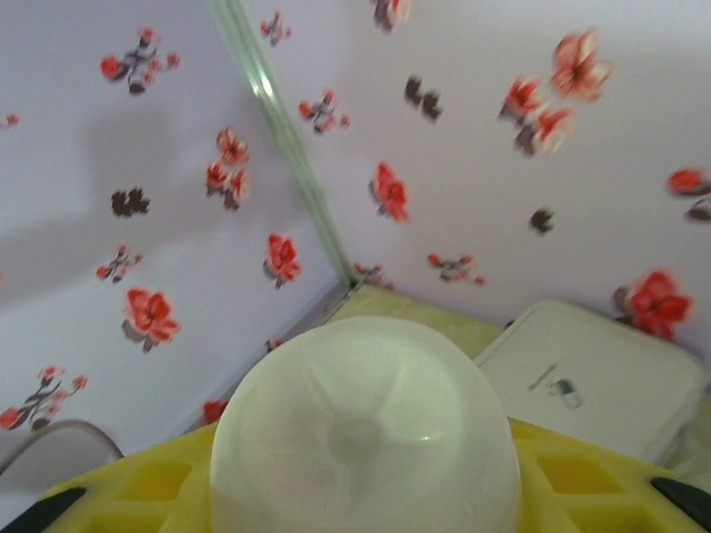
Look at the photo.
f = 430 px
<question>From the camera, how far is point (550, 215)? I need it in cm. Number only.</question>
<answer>57.3</answer>
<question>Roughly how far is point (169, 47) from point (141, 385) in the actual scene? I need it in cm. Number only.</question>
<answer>55.7</answer>
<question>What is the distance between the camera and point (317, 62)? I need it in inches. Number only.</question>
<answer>26.6</answer>
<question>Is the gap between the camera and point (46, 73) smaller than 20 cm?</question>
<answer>No.</answer>
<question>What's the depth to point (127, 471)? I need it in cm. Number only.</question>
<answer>6.8</answer>
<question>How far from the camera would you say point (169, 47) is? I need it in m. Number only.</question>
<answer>0.661</answer>
